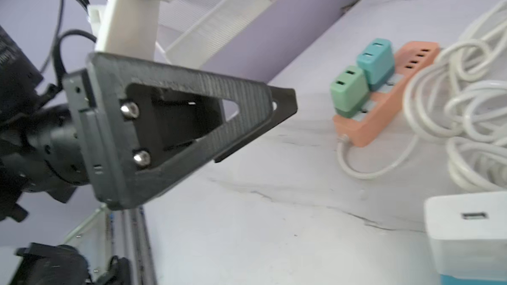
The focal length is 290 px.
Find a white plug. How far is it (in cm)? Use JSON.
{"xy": [482, 227], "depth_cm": 17.6}
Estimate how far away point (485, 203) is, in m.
0.183
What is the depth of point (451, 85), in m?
0.342
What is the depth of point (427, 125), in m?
0.296
